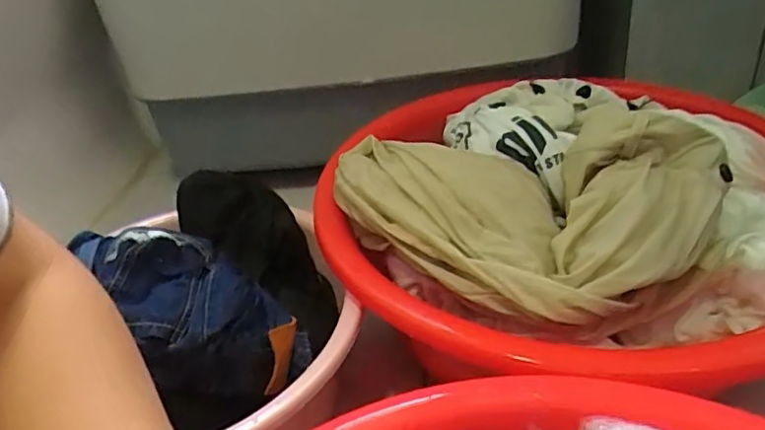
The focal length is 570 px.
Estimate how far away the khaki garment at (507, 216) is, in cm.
51.8
